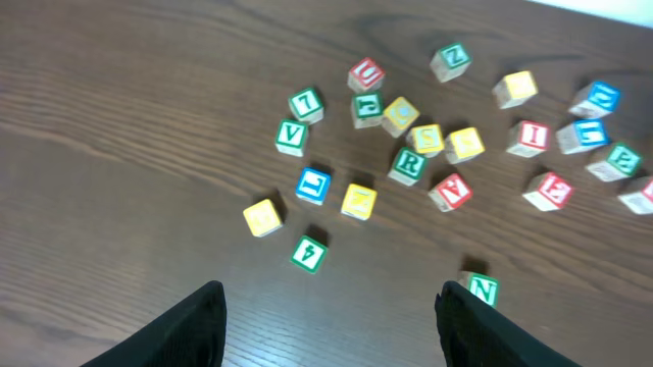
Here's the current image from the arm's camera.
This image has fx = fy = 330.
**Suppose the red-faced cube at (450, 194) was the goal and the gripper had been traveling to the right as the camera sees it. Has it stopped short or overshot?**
stopped short

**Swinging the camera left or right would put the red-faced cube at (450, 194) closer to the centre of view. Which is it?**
right

